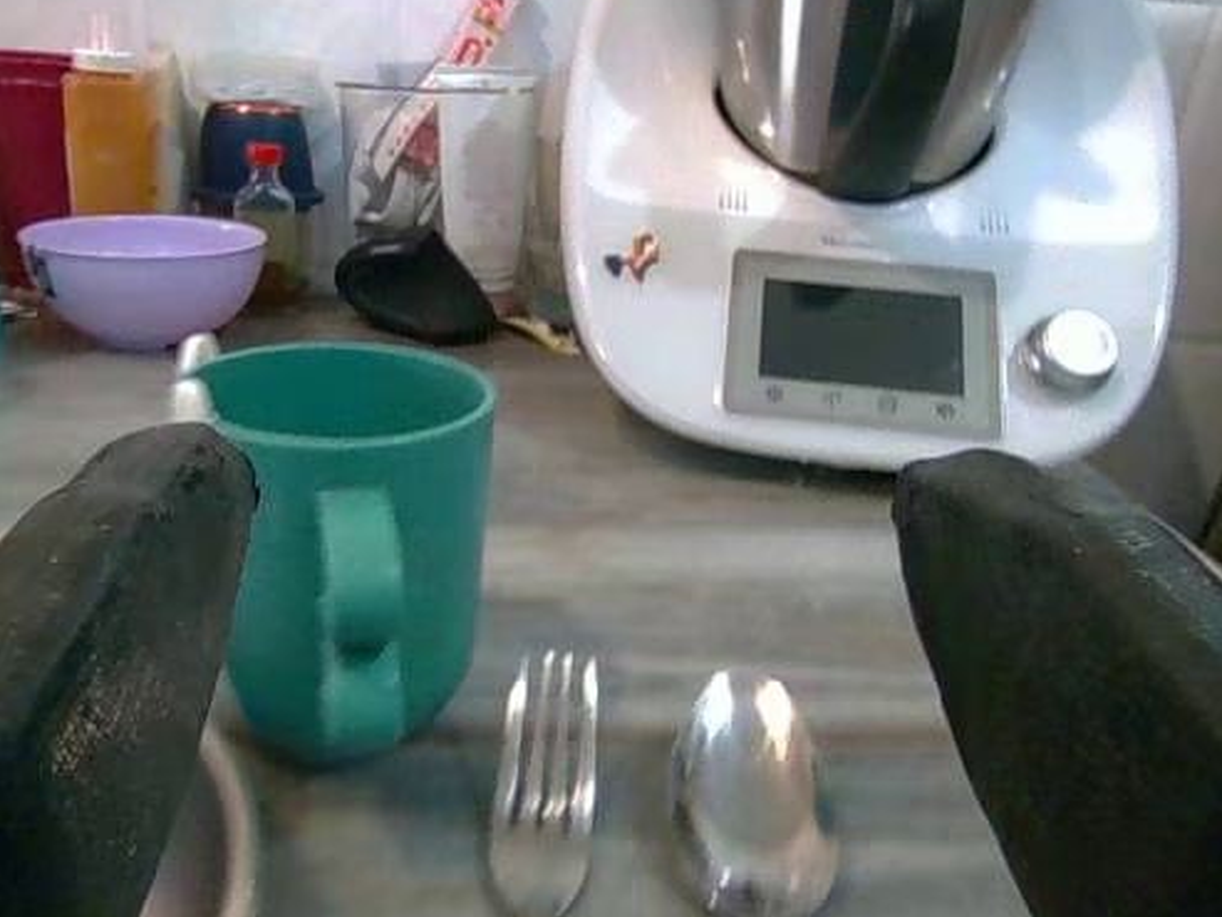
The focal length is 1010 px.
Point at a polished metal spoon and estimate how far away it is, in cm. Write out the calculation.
Location: (754, 804)
Opposite edges: (685, 867), (828, 835)
Size in pixels = √((828 − 685)² + (867 − 835)²) = 147 px
Actual size ≈ 3.4 cm
Distance from the camera = focal length × actual size ÷ size in pixels = 1010 × 3.4 ÷ 147 = 23.4 cm
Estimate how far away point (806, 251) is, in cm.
47.5
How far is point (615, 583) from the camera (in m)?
0.355
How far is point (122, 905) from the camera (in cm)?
7.0
